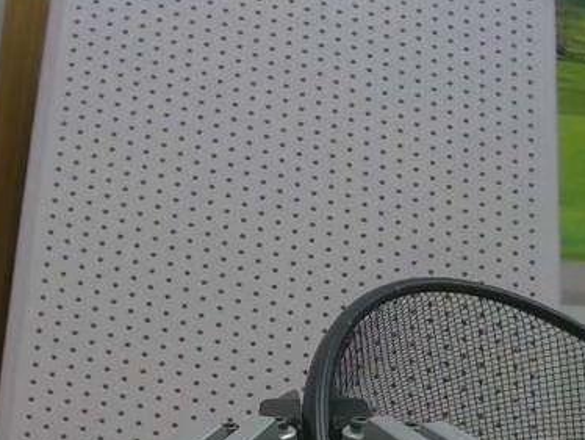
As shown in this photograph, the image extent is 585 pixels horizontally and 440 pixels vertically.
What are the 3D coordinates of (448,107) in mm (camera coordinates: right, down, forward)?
(158, -114, 643)

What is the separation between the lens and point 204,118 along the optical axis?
62.6cm

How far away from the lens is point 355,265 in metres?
0.598

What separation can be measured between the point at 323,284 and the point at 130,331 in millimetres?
188

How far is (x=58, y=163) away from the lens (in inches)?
23.91

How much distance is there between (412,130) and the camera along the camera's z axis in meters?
0.635

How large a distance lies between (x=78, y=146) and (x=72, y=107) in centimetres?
4.2

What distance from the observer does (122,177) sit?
607mm

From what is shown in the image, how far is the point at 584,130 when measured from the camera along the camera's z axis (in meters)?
1.206

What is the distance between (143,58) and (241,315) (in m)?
0.280

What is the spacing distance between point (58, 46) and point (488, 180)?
458 mm

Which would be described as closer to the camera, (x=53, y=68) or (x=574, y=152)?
(x=53, y=68)

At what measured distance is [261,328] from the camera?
0.579 m

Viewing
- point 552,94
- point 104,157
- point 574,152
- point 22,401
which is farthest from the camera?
point 574,152

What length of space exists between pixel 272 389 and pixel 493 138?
1.099 feet

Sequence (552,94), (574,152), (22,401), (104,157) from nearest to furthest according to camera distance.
1. (22,401)
2. (104,157)
3. (552,94)
4. (574,152)

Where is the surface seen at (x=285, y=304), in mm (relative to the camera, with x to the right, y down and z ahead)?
(-7, 81, 585)

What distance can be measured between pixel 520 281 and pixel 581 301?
0.612 meters

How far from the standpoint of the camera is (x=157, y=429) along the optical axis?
0.552 m

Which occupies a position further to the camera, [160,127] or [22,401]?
[160,127]

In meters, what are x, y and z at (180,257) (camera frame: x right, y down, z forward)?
(-0.108, 0.037, 0.591)

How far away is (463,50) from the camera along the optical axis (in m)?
0.659
